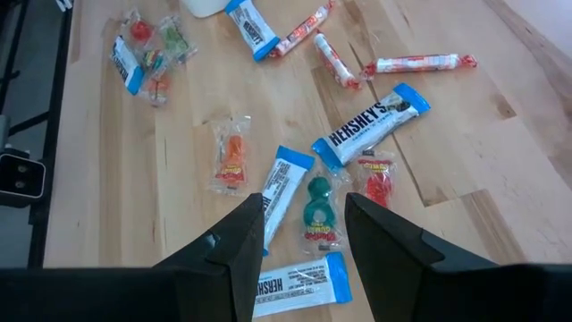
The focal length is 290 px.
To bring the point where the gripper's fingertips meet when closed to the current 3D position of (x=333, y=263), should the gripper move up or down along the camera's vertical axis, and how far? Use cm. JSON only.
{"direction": "down", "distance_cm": 5.6}

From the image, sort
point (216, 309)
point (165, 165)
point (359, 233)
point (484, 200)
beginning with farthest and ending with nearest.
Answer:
point (165, 165), point (484, 200), point (359, 233), point (216, 309)

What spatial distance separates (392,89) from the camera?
24.2 centimetres

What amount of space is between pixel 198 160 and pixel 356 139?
150mm

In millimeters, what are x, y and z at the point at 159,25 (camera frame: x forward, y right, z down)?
(372, -161, -172)

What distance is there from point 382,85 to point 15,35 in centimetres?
311.3

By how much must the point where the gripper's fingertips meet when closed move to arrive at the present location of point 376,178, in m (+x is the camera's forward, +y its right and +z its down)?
(0.106, 0.057, -0.004)

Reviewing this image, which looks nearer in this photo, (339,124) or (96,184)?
(339,124)

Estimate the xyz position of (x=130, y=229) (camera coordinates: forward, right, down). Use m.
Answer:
(0.278, -0.148, 0.067)

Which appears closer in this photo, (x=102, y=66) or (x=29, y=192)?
(x=29, y=192)

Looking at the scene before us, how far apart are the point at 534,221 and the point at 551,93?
9.8cm

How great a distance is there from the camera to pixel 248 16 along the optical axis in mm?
312

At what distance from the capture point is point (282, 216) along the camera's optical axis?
229mm

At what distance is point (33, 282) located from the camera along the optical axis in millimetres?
33

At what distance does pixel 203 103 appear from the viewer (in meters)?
0.31

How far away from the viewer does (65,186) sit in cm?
32.4

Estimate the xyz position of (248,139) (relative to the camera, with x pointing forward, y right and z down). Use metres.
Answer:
(0.274, -0.035, -0.019)

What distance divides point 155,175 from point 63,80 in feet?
0.79

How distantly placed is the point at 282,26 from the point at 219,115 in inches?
4.69

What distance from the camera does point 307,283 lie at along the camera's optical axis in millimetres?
206

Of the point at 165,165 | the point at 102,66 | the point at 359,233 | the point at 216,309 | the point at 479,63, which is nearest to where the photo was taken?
the point at 216,309

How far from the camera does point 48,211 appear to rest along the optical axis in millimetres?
317

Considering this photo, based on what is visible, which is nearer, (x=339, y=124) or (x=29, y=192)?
(x=339, y=124)

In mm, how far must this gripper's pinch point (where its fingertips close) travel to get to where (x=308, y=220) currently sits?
119

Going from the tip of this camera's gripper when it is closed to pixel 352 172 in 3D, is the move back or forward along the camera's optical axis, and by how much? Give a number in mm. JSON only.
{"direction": "forward", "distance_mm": 118}

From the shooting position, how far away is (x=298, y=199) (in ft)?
0.77

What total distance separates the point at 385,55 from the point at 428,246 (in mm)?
234
